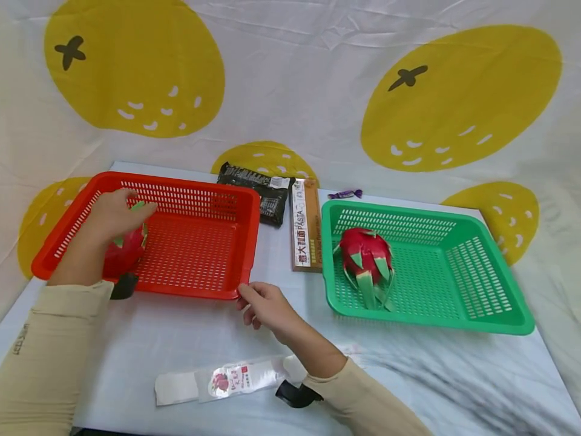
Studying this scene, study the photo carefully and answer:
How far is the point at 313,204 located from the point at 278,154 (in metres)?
0.165

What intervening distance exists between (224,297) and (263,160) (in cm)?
41.7

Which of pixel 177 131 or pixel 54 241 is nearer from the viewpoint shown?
pixel 54 241

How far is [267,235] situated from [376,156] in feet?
1.074

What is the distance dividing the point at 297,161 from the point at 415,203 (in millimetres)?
351

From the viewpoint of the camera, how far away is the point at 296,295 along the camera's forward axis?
570 mm

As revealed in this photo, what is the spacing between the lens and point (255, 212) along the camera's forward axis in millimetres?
554

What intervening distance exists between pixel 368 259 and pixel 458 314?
23.5 cm

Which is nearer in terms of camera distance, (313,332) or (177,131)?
(313,332)

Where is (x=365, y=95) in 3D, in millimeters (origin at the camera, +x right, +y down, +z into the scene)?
(145, -267, 566)

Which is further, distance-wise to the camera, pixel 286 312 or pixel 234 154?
pixel 234 154

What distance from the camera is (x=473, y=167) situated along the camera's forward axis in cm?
71.2

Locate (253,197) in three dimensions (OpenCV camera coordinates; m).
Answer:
(-0.076, -0.046, 0.571)

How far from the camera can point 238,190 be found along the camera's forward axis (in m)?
0.585

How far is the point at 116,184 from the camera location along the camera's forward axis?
0.553 meters

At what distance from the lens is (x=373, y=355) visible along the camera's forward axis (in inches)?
20.53

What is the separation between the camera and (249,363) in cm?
47.5

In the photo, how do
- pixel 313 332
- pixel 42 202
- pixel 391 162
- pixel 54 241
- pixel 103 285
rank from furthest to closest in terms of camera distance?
pixel 391 162
pixel 42 202
pixel 54 241
pixel 313 332
pixel 103 285

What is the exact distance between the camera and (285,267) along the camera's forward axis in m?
0.606

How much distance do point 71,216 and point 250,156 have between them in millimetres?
424

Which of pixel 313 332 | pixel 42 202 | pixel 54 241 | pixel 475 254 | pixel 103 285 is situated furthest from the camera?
pixel 475 254

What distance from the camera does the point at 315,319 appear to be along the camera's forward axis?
1.787 feet

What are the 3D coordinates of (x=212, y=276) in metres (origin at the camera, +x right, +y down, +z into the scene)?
(-0.160, 0.133, 0.559)
